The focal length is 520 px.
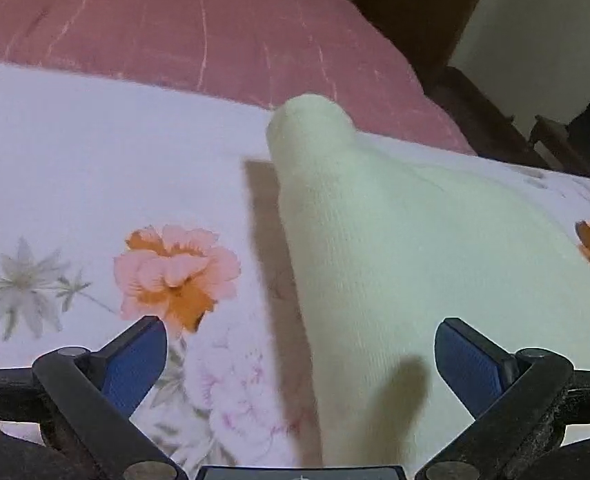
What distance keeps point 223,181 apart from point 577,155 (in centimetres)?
215.4

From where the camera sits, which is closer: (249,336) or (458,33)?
(249,336)

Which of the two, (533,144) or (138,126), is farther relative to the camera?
(533,144)

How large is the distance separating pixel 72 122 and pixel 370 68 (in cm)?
110.5

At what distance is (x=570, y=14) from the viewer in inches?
89.22

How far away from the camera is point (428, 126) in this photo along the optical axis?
112.3cm

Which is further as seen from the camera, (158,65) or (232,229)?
(158,65)

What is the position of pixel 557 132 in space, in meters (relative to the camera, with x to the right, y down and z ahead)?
(1.168, -0.464, 2.057)

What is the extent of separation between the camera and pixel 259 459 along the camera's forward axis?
0.175m

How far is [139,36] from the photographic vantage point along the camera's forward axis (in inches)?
37.18

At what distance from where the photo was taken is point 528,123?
259.0 centimetres

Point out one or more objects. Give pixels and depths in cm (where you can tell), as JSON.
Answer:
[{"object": "pink bed cover", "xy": [130, 7], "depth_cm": 104.2}, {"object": "folded cream knit garment", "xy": [426, 256]}]

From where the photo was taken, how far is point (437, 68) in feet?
10.162

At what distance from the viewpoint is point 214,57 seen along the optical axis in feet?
3.243

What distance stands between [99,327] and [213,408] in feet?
0.180

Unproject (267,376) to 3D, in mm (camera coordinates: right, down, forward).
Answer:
(-11, 55, 204)

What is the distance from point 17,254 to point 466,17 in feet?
10.640

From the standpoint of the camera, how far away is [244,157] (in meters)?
0.304
